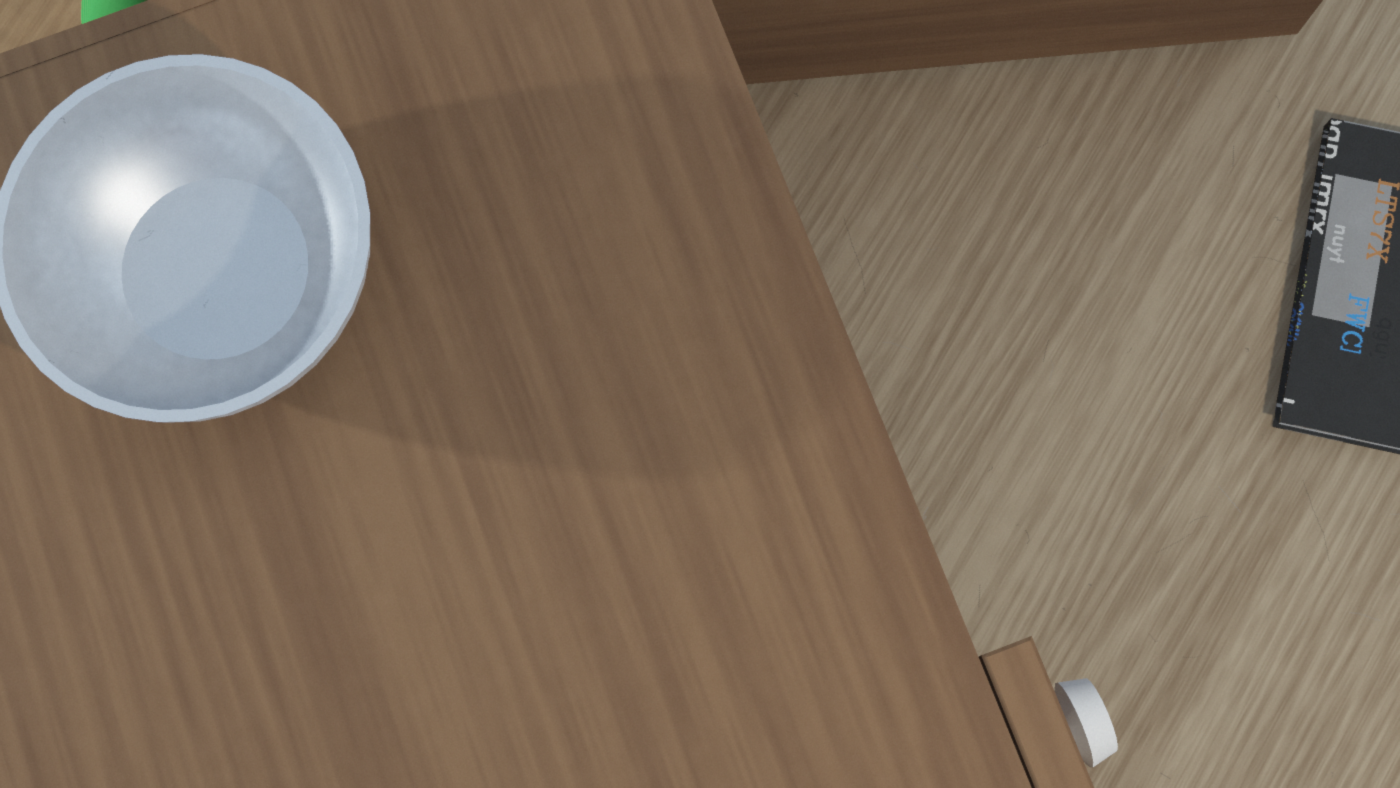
From the bowl seen at [182, 239], how far is point [297, 569] in cm? Return JSON.
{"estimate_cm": 9.5}
Tell me which of point [1328, 125] and the bowl seen at [182, 239] sits nearer to the lens. Return JSON.
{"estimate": "bowl seen at [182, 239]"}
By how much does the camera's distance to point [1174, 776] exceed its distance to point [456, 30] in cm? Return JSON.
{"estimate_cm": 16.0}
Which of the two, point [805, 44] or point [51, 118], is further from the camera? Return JSON.
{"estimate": "point [805, 44]"}
Checking: how far is point [1370, 157] from my camera right now in cm? Return JSON.
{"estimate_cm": 71.1}
How far is point [297, 569] from me, looking through this camera in cm? Return JSON.
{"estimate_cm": 49.0}
Distance, point [805, 44] to point [51, 118] in cm? Return JSON.
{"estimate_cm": 30.4}
How far is it from point [1328, 125] over to point [1370, 157] in cm? Return JSON.
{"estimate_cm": 2.0}
